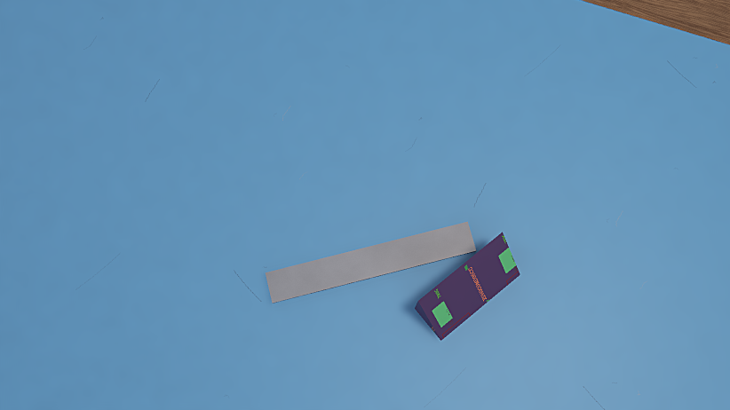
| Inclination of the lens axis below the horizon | 76° |
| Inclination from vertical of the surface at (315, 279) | 90° |
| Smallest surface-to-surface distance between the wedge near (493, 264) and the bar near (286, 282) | 0.2 inches |
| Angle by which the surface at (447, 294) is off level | 54° |
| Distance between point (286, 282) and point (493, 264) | 8.2 inches |
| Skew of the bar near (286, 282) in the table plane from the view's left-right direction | 14° |
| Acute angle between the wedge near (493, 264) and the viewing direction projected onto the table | 51° |
